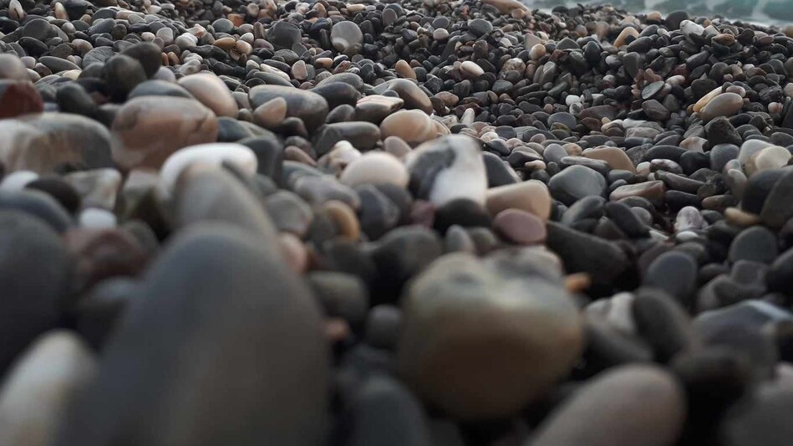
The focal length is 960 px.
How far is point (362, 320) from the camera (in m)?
0.26
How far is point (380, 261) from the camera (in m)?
0.28
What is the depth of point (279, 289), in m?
0.22
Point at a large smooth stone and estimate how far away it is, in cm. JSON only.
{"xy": [485, 335], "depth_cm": 22.9}
